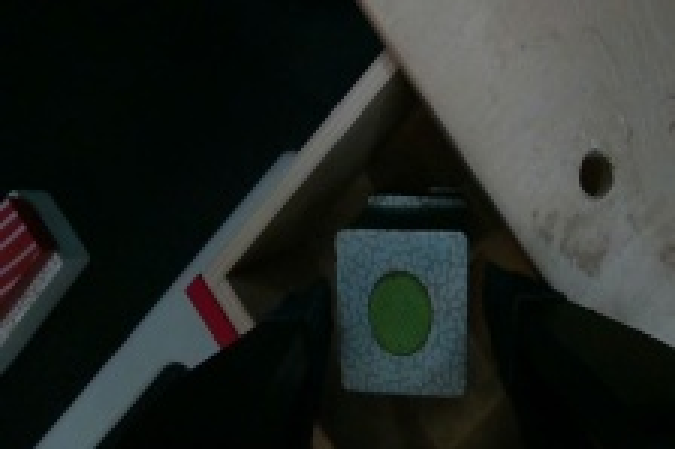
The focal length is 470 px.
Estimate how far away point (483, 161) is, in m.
0.119
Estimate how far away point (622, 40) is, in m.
0.114
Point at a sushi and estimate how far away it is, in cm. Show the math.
Pixel: (402, 311)
Edges: (339, 295), (465, 295)
Size in the image = 465 - 339 = 126 px
Actual size ≈ 3.6 cm
Distance from the camera = focal length · actual size / size in the image = 470 · 3.6 / 126 = 13.4 cm
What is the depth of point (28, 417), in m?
0.242
